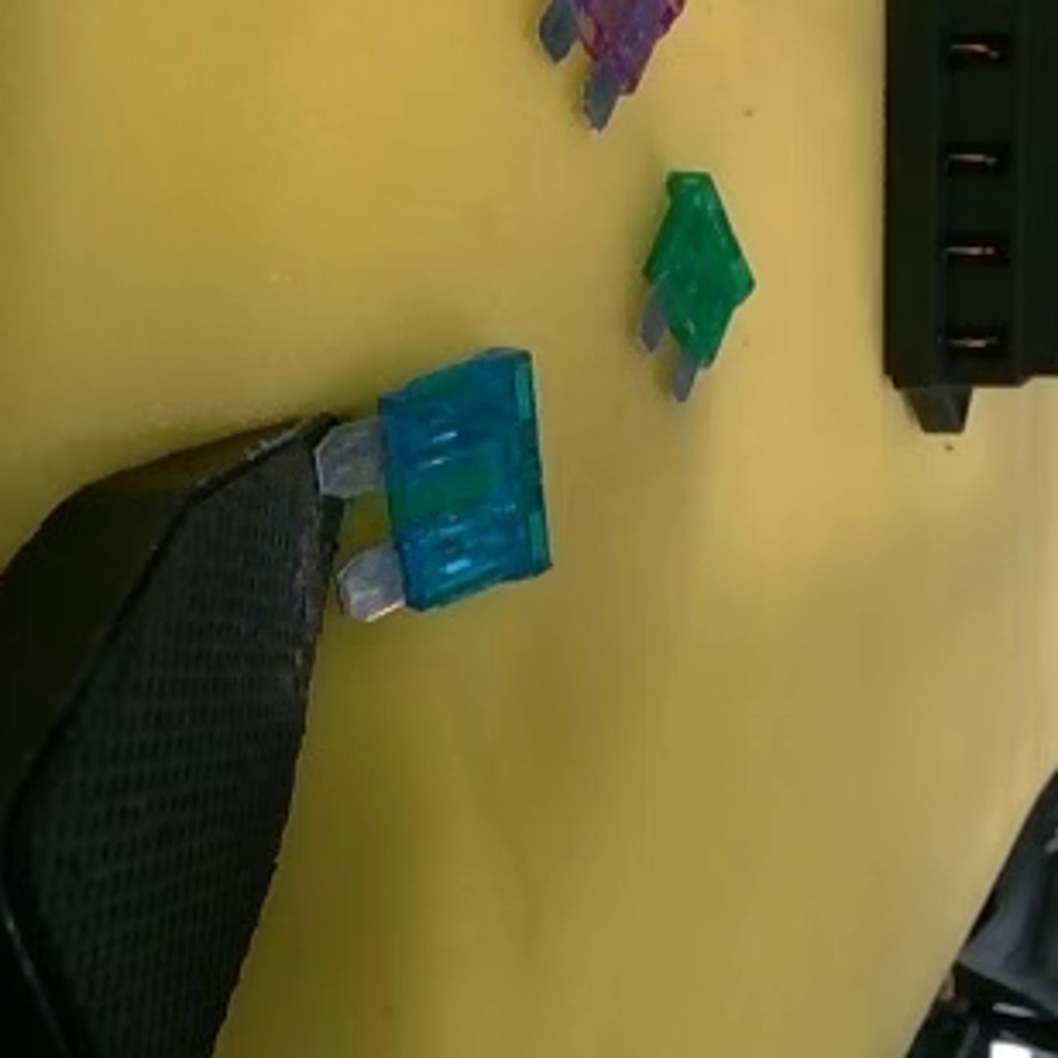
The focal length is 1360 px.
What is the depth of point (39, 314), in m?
0.076
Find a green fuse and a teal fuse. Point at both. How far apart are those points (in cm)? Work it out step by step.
Green fuse: at (699, 276), depth ≈ 15.5 cm
Teal fuse: at (448, 448), depth ≈ 10.1 cm
Gap across the image ≈ 2.5 cm
Depth gap = 15.5 - 10.1 = 5.4 cm
Total distance = sqrt(gap across the image^2 + depth gap^2) = sqrt(2.5^2 + 5.4^2) = 6.0 cm
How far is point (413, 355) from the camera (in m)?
0.109
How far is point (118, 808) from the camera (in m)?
0.062
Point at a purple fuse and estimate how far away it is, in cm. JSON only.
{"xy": [616, 1], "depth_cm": 13.3}
